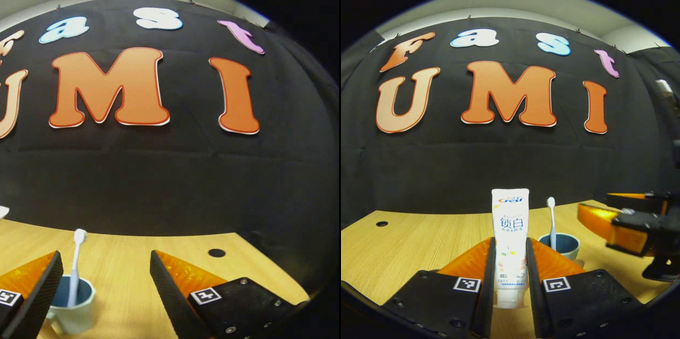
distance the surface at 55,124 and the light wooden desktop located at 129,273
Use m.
0.497 m
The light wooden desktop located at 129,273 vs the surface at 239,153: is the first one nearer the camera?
yes
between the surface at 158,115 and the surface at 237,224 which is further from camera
the surface at 237,224
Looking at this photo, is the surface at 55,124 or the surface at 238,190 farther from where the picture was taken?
the surface at 238,190
